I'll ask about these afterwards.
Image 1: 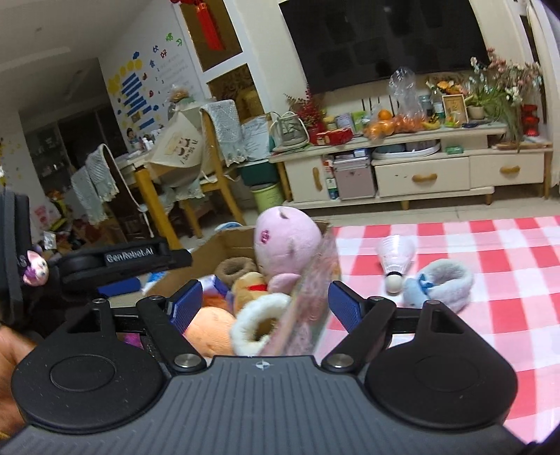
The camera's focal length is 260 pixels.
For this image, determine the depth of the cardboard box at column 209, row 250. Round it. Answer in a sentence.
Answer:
The distance from the camera to the cardboard box at column 209, row 250 is 43 cm.
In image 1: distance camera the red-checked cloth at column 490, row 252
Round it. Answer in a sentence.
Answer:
The estimated depth of the red-checked cloth at column 490, row 252 from the camera is 27 cm.
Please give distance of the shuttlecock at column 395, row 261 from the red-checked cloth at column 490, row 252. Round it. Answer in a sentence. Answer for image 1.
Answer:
The estimated distance from the red-checked cloth at column 490, row 252 to the shuttlecock at column 395, row 261 is 15 cm.
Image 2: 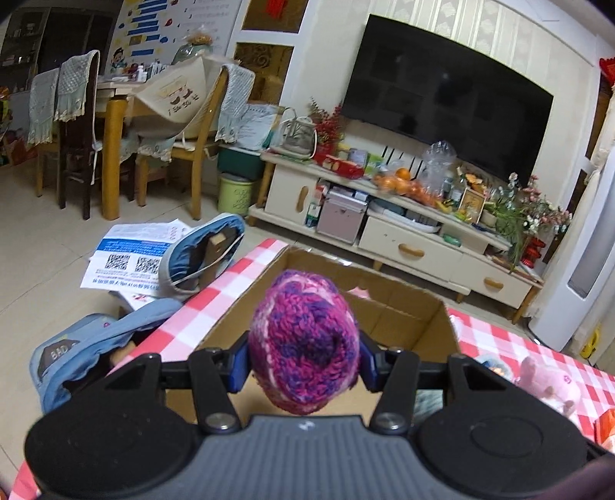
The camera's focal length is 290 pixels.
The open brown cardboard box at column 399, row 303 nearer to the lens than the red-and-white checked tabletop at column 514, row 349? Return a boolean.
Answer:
true
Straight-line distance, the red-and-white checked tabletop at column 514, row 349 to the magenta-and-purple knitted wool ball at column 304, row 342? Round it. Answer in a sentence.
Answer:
The 3D distance between the red-and-white checked tabletop at column 514, row 349 and the magenta-and-purple knitted wool ball at column 304, row 342 comes to 53 cm.
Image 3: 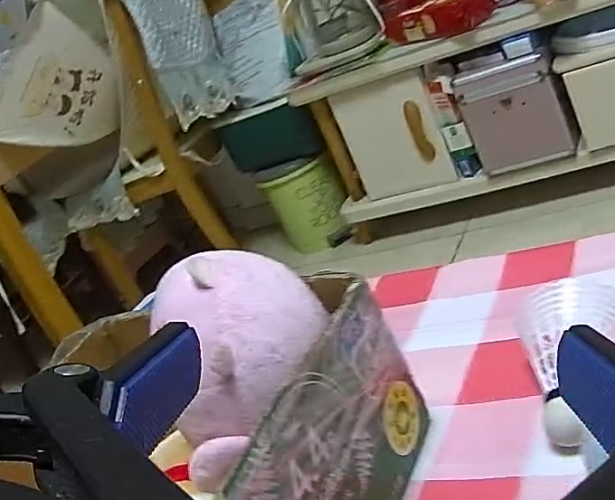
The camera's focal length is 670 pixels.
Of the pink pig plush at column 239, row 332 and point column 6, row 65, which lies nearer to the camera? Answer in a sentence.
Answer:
In this photo, of the pink pig plush at column 239, row 332 and point column 6, row 65, the one closer to the camera is the pink pig plush at column 239, row 332.
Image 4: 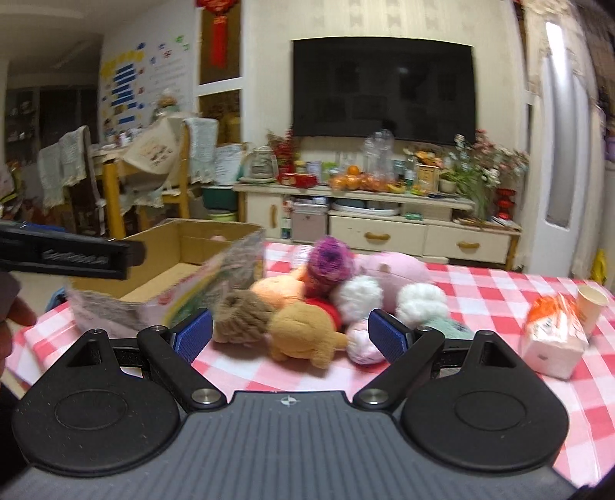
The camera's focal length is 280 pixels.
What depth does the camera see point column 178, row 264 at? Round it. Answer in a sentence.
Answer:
The range from the camera to point column 178, row 264 is 53 cm.
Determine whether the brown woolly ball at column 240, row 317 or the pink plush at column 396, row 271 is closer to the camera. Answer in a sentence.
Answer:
Between the brown woolly ball at column 240, row 317 and the pink plush at column 396, row 271, the one more in the foreground is the brown woolly ball.
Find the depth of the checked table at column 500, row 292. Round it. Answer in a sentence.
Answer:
The image puts the checked table at column 500, row 292 at a depth of 42 cm.
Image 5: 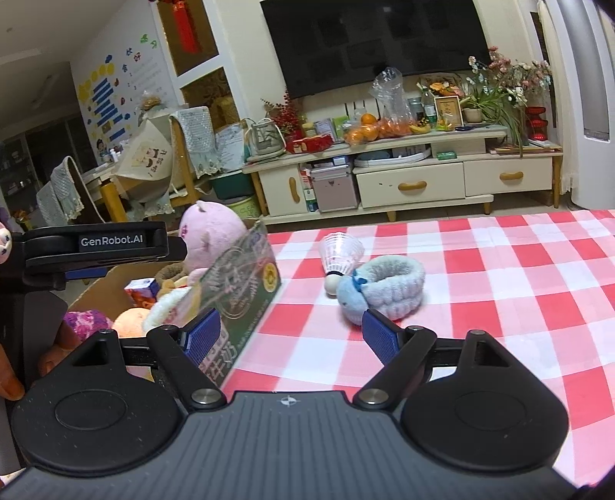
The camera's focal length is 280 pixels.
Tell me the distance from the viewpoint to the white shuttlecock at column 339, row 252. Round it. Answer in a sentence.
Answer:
Relative to the camera, the white shuttlecock at column 339, row 252 sits at a depth of 36 cm.
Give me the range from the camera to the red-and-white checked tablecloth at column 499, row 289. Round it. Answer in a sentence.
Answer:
In camera coordinates, the red-and-white checked tablecloth at column 499, row 289 has a depth of 26 cm.
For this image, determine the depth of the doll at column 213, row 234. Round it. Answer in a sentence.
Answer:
The z-distance from the camera to the doll at column 213, row 234 is 28 cm.
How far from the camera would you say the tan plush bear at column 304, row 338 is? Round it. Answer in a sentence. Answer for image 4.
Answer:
By my estimate, the tan plush bear at column 304, row 338 is 26 cm from the camera.
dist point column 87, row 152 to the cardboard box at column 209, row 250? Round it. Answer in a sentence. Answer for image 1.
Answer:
The actual distance between point column 87, row 152 and the cardboard box at column 209, row 250 is close to 413 cm.
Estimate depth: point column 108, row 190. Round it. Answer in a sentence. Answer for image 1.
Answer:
The image puts point column 108, row 190 at a depth of 137 cm.
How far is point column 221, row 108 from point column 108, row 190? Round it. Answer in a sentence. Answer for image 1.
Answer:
A string stretched from point column 221, row 108 to point column 108, row 190 would measure 84 cm.
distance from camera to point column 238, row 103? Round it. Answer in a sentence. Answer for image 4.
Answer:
Point column 238, row 103 lies at roughly 183 cm from the camera.
